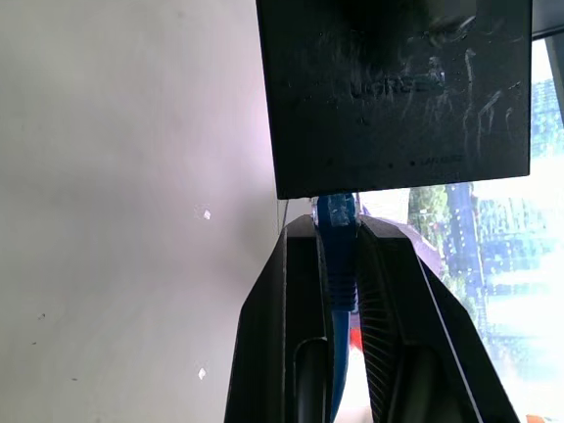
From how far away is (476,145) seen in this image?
0.245 ft

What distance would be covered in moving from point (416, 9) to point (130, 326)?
177 millimetres

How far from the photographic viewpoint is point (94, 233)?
0.555 ft

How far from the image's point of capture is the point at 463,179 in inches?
3.00

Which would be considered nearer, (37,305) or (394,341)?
(394,341)

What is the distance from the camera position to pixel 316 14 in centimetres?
7.1

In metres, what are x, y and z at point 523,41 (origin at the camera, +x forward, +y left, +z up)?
(0.070, -0.044, 0.031)

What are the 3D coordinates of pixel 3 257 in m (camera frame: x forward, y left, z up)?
(0.135, 0.101, -0.017)

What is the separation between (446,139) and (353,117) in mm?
18

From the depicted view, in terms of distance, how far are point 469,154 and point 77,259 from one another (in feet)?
0.504

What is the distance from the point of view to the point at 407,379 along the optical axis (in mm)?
63

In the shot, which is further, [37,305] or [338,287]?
[37,305]

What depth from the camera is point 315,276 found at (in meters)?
0.070

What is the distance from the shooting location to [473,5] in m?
0.069

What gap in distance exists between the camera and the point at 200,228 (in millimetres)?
237

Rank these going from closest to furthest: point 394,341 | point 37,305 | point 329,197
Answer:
point 394,341
point 329,197
point 37,305

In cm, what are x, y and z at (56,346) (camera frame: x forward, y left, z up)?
(15.1, 9.1, -5.4)

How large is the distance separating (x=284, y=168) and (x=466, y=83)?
1.48 inches

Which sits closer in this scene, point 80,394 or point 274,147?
point 274,147

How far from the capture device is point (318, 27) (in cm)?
7.1

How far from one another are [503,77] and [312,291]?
0.053m

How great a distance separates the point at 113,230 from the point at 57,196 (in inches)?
1.21

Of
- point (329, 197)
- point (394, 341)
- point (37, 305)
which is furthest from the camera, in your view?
point (37, 305)
